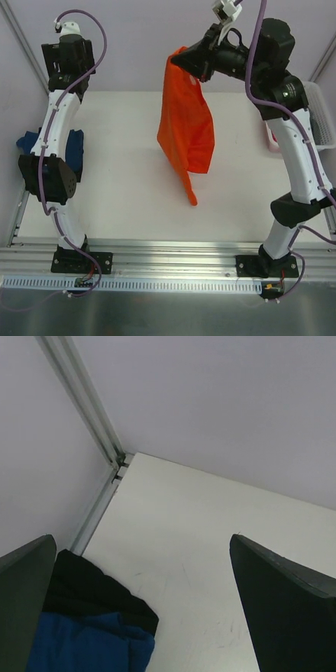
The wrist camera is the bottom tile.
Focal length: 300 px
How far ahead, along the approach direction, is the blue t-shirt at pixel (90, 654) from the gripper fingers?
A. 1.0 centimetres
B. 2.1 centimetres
A
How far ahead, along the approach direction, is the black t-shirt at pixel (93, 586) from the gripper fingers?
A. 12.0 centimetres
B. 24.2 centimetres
A
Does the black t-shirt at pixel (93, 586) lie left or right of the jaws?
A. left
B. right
A
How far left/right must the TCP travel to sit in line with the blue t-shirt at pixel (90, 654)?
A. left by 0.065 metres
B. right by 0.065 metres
A
